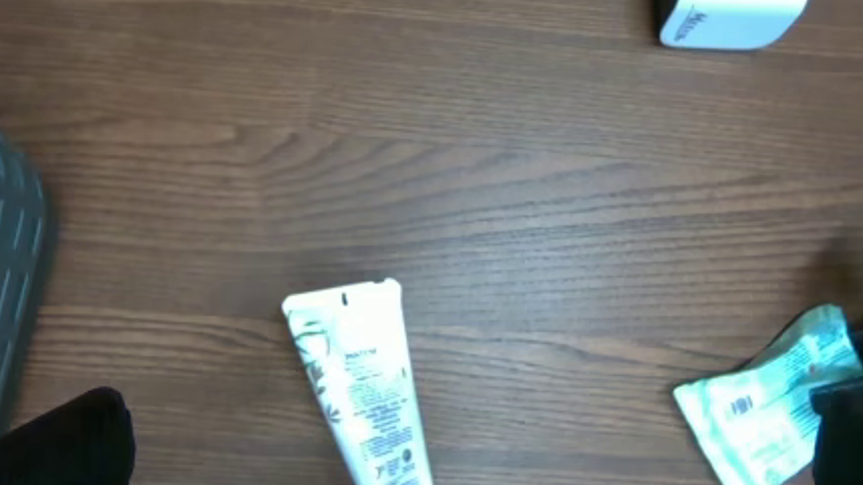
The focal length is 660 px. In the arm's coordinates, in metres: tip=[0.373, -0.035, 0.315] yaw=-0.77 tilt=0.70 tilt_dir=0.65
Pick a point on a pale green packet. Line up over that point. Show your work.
Pale green packet: at (749, 413)
Spot straight below the gripper: (398, 370)
Error right in the image ≈ 0.219 m
Error up in the image ≈ -0.025 m
Image right, in the arm's axes = (cos(yaw), sin(yaw)) = (cos(-0.77), sin(-0.77)) = (0.718, -0.696)
Image up, in the arm's axes = (-sin(yaw), cos(yaw)) = (0.696, 0.718)
Move = error right · image right + error up · image up = 0.219 · (0.718, -0.696) + (-0.025) · (0.696, 0.718) = (0.140, -0.170) m
Goal = tip + move = (0.373, -0.035) + (0.140, -0.170) = (0.513, -0.205) m
Length of the move = √(0.140² + (-0.170)²) = 0.220 m
Lined up before moving (within 0.02 m)? 0.220 ≥ 0.02, so no
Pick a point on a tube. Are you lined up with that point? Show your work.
Tube: at (342, 320)
Spot straight below the gripper: (398, 370)
Error right in the image ≈ -0.033 m
Error up in the image ≈ 0.028 m
Image right, in the arm's axes = (cos(yaw), sin(yaw)) = (cos(-0.77), sin(-0.77)) = (0.718, -0.696)
Image up, in the arm's axes = (-sin(yaw), cos(yaw)) = (0.696, 0.718)
Move = error right · image right + error up · image up = -0.033 · (0.718, -0.696) + 0.028 · (0.696, 0.718) = (-0.004, 0.043) m
Goal = tip + move = (0.373, -0.035) + (-0.004, 0.043) = (0.369, 0.008) m
Length of the move = √((-0.004)² + 0.043²) = 0.043 m
Lined up (within 0.02 m)? 0.043 ≥ 0.02, so no
